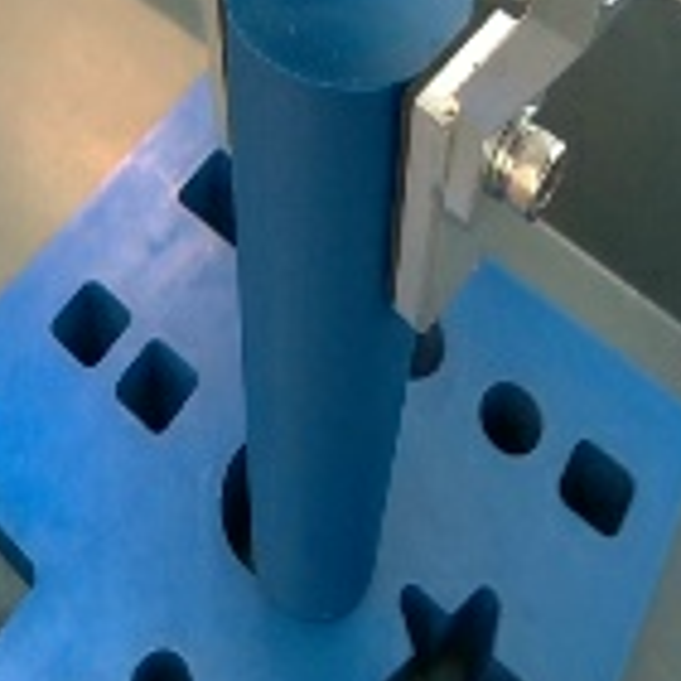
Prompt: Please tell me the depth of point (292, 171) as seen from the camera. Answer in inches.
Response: Roughly 4.6 inches

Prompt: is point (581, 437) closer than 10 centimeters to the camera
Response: No

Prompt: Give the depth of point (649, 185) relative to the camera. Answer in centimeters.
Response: Roughly 33.8 centimeters

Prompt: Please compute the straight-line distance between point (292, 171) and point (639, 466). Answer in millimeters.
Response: Roughly 191 millimeters

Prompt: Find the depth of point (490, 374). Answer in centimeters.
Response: Roughly 27.5 centimeters

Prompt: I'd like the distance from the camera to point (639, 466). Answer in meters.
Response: Roughly 0.264 meters

